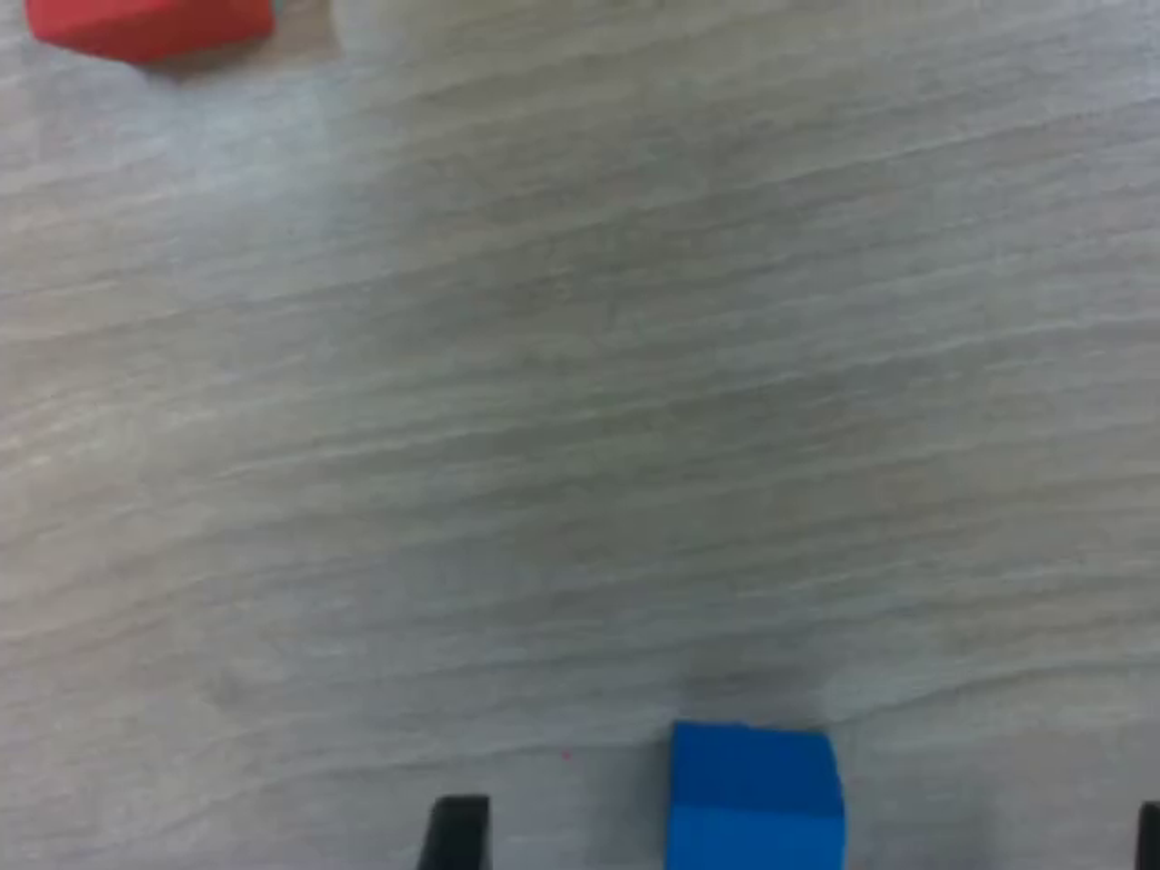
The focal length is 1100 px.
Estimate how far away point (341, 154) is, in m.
0.171
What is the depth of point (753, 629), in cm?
17.9
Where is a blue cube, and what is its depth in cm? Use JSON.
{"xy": [758, 805], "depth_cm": 15.9}
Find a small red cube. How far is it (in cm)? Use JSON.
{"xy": [135, 31], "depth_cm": 15.3}
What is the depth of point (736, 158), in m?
0.165
